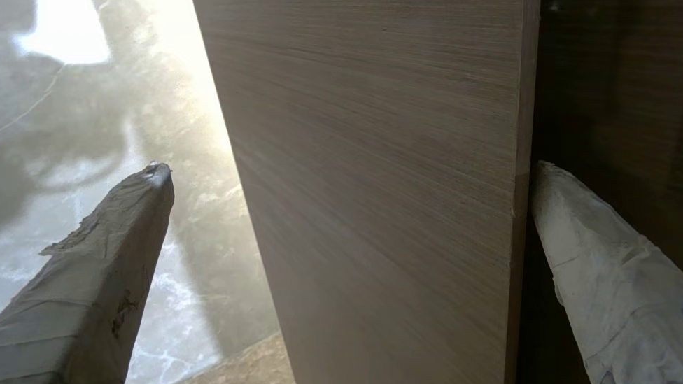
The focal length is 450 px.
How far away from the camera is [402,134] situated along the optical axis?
0.147 metres

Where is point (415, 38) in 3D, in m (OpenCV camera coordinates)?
(0.020, -0.043, 0.128)

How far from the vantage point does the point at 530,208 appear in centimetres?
12.2

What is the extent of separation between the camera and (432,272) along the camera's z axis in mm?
158

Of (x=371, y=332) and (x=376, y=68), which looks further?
(x=371, y=332)

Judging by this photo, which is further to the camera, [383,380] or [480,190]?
[383,380]

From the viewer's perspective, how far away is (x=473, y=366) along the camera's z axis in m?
0.158

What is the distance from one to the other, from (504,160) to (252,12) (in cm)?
14.4

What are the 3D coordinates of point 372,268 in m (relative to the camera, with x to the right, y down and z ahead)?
(0.013, 0.033, 0.191)

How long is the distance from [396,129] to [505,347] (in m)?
0.077

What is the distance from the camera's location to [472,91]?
0.119 metres

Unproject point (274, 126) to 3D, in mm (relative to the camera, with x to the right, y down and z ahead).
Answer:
(-33, -32, 222)

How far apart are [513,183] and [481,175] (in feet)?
0.033

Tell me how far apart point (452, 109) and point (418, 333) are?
95 millimetres

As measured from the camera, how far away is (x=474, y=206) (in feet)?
0.433

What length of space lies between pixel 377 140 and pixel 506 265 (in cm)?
5.9

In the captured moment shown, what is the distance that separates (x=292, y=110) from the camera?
201 mm

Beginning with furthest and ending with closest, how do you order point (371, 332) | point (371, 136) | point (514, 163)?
1. point (371, 332)
2. point (371, 136)
3. point (514, 163)

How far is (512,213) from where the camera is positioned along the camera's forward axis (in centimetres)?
12.1

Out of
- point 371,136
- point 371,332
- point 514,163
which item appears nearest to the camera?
point 514,163

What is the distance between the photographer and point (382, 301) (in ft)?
0.641

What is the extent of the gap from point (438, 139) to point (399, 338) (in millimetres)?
99

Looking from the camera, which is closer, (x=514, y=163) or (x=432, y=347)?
(x=514, y=163)
